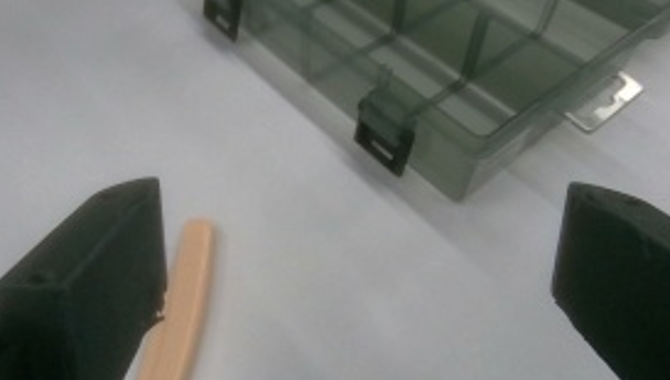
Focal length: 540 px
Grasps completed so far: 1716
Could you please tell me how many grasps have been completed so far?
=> 1716 grasps.
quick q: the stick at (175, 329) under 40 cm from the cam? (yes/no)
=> yes
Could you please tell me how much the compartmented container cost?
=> I'm sorry, but I can't tell its price from the photo.
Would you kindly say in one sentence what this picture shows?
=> It shows a translucent divided plastic box and a peach-coloured flat stick on a pale surface, with dark gripper fingers at either side.
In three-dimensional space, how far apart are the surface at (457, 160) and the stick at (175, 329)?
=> roughly 11.7 cm
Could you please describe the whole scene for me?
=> A see-through, dark greenish plastic box with compartments and dark latches sits on a pale surface near the top of the view. A flat, peach-coloured stick with a rounded end lies towards the lower left. Two dark gripper fingers reach in from the left and right edges.
